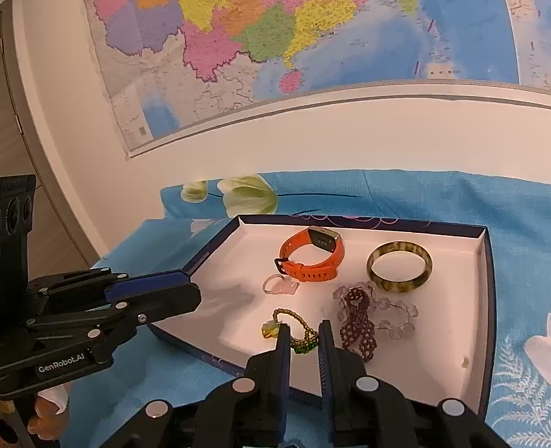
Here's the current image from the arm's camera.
Operator: The spot at <291, 440> or the spot at <222, 82>, which one's closer? Tell me briefly.
Robot: The spot at <291, 440>, I think.
Operator: Of the tray at <479, 312> and the spot at <433, 416>, which is a longer way from the camera? Tell me briefly.
Robot: The tray at <479, 312>, by depth.
Operator: Estimate the true distance between the tray at <479, 312> and the spot at <141, 187>. Answer in a sentence.
Robot: It comes to 77.1 centimeters.
Operator: What is the distance between the camera and the spot at <157, 352>? Tell me briefly.
Robot: Roughly 24.4 centimeters.
Operator: Estimate how far from the lens the spot at <244, 334> is. Answer in a sentence.
Robot: That's 23.3 centimeters.
Operator: Guess how far the spot at <141, 187> is from the lens. Answer in a sentence.
Robot: I'd say 70.4 centimeters.
